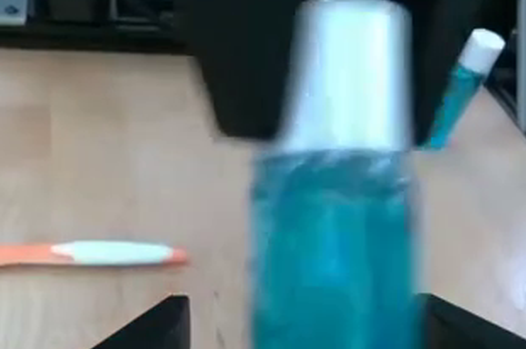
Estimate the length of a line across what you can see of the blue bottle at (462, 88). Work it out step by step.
Actual size ≈ 9.1 cm
Edges: (433, 148), (491, 32)
Size in pixels = √((491 - 433)² + (148 - 32)²) = 130 px
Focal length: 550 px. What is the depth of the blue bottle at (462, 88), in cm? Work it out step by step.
Depth = focal length × actual size / size in pixels = 550 × 9.1 / 130 = 38.5 cm
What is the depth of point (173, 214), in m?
0.323
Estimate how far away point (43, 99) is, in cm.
37.0
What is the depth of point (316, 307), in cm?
6.7
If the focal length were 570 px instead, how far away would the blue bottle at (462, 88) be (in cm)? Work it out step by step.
Depth = focal length × actual size / size in pixels = 570 × 9.1 / 130 = 39.9 cm
